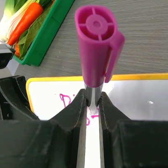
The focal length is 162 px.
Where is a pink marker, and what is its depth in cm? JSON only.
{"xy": [96, 46], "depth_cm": 5.4}
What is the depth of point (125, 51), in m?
0.357
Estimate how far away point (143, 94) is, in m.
0.156
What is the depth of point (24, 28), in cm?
52.9
